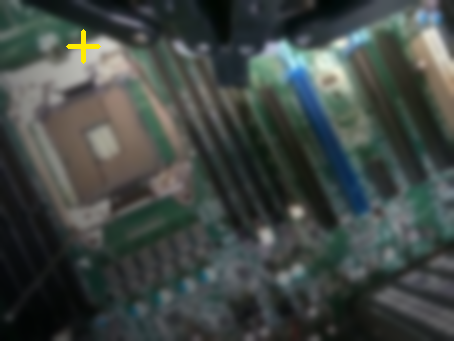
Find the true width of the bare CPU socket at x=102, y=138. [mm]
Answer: 50
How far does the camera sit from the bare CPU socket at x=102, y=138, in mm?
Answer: 197
